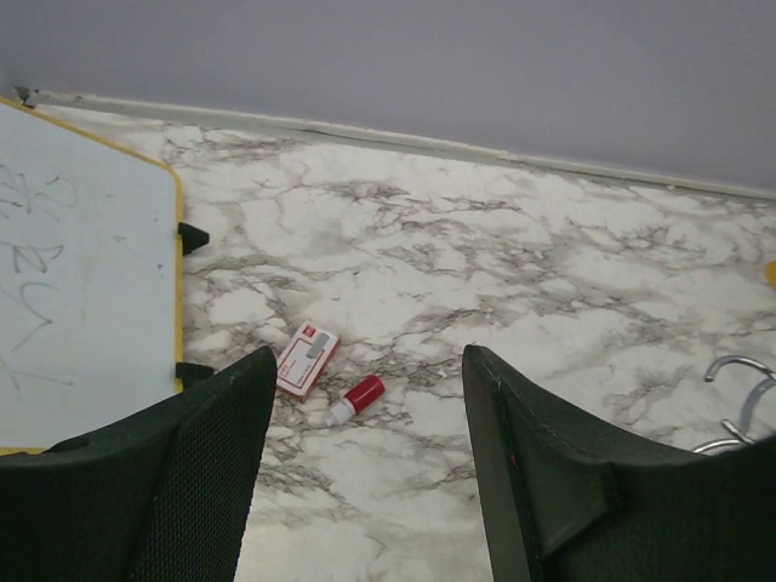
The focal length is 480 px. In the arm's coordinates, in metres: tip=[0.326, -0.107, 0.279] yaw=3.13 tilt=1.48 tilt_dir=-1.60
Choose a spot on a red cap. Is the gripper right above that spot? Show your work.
Red cap: at (370, 388)
Going straight down, the gripper lands at: (323, 516)
Offset right in the image ≈ 0.032 m
Offset up in the image ≈ 0.099 m
Image right, in the arm's axes = (cos(yaw), sin(yaw)) = (cos(3.13), sin(3.13)) = (-1.000, 0.012)
Image up, in the arm's axes = (-sin(yaw), cos(yaw)) = (-0.012, -1.000)
Move = offset right × image right + offset up × image up = 0.032 × (-1.000, 0.012) + 0.099 × (-0.012, -1.000) = (-0.033, -0.099) m
Goal = tip + move = (0.326, -0.107) + (-0.033, -0.099) = (0.293, -0.206) m
Distance to move = √((-0.033)² + (-0.099)²) = 0.104 m
Lined up (within 0.02 m)? 0.104 ≥ 0.02, so no
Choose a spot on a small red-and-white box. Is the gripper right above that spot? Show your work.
Small red-and-white box: at (303, 360)
Going straight down, the gripper lands at: (323, 516)
Offset right in the image ≈ -0.027 m
Offset up in the image ≈ 0.123 m
Image right, in the arm's axes = (cos(yaw), sin(yaw)) = (cos(3.13), sin(3.13)) = (-1.000, 0.012)
Image up, in the arm's axes = (-sin(yaw), cos(yaw)) = (-0.012, -1.000)
Move = offset right × image right + offset up × image up = -0.027 × (-1.000, 0.012) + 0.123 × (-0.012, -1.000) = (0.026, -0.123) m
Goal = tip + move = (0.326, -0.107) + (0.026, -0.123) = (0.352, -0.230) m
Distance to move = √(0.026² + (-0.123)²) = 0.126 m
Lined up (within 0.02 m)? 0.126 ≥ 0.02, so no
